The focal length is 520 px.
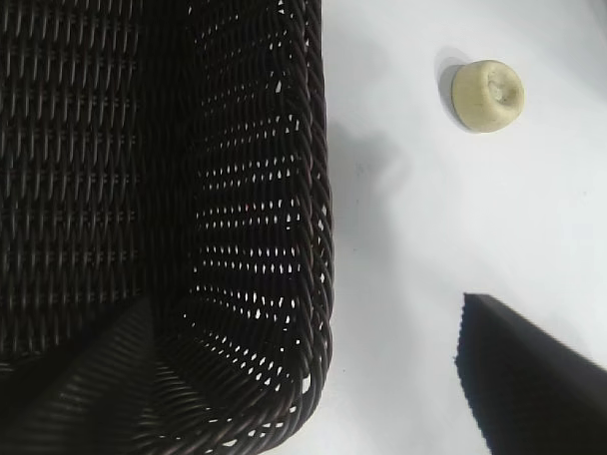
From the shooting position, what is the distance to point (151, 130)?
33.2cm

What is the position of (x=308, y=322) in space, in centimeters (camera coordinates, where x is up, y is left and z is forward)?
(-4.7, -0.3, 25.5)

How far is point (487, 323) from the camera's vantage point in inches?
4.31

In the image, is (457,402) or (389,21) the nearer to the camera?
(457,402)

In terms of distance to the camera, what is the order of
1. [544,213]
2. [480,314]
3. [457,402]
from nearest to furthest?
[480,314] → [457,402] → [544,213]

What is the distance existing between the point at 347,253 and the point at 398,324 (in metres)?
0.083

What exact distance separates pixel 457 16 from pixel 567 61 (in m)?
0.263

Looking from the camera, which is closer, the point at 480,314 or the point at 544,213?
the point at 480,314

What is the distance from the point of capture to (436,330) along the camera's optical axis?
0.504m

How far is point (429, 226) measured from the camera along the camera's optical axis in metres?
0.532

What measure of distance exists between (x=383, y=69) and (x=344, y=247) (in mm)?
209

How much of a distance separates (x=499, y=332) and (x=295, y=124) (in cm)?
19.5

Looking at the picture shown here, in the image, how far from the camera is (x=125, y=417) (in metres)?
0.107

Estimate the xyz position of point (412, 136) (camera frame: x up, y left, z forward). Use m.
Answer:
(0.098, -0.117, 0.547)

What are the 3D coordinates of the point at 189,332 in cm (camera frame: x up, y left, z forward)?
(-6.5, 7.0, 32.1)

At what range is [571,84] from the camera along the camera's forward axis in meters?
0.783

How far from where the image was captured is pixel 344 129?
49.3 centimetres

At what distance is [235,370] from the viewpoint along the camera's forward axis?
27.0 cm

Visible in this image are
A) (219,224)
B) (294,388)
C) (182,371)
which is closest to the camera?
(294,388)

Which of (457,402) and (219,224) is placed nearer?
(219,224)

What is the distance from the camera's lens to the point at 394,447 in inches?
17.42

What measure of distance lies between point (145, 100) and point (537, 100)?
0.583 m

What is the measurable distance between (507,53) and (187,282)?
574mm
